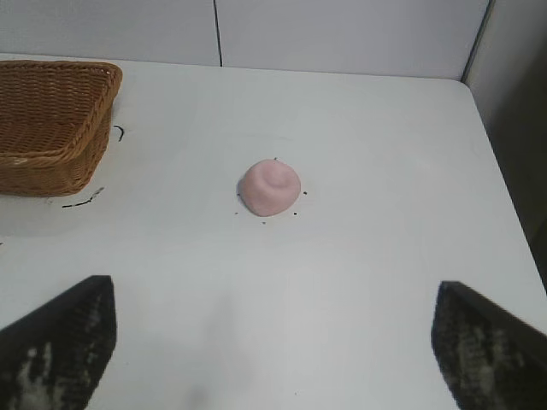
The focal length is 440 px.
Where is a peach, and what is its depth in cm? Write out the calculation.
Position in the image: (270, 187)
Opposite edges: (244, 204), (294, 171)
Size in pixels = √((294 - 244)² + (204 - 171)²) = 60 px
True size ≈ 6.6 cm
Depth = focal length · true size / size in pixels = 440 · 6.6 / 60 = 48.4 cm
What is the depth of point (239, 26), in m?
0.654
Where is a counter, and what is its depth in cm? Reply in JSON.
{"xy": [359, 283], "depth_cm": 41.6}
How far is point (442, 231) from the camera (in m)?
0.466
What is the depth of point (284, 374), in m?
0.351
